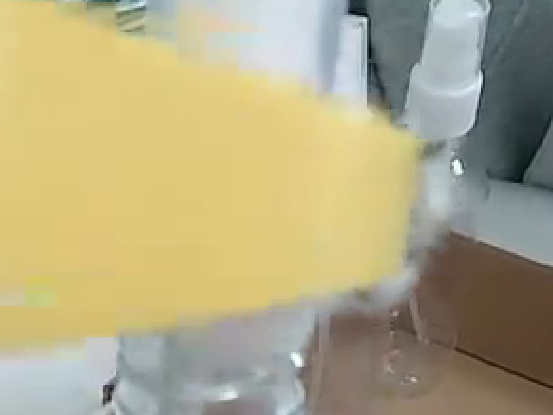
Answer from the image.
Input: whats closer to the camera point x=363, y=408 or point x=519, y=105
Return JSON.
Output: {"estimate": "point x=363, y=408"}
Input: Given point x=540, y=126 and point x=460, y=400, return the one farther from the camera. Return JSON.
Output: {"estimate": "point x=540, y=126"}
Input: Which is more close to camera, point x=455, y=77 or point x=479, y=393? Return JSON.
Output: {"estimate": "point x=455, y=77"}
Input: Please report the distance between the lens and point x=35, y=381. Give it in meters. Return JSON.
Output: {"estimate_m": 0.323}
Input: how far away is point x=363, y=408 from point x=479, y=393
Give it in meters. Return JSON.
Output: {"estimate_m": 0.049}
